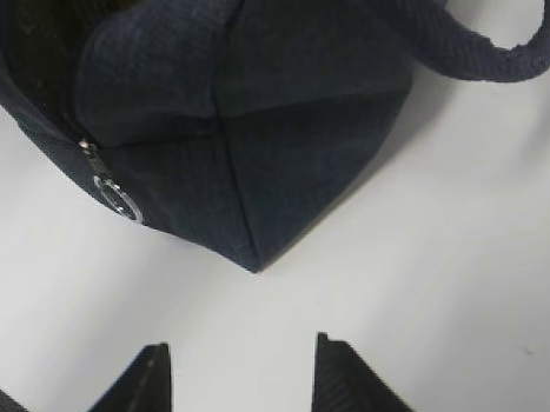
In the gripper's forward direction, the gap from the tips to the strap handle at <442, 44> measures 8.5 centimeters.
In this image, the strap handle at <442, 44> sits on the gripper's right.
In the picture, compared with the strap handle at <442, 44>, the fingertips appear lower.
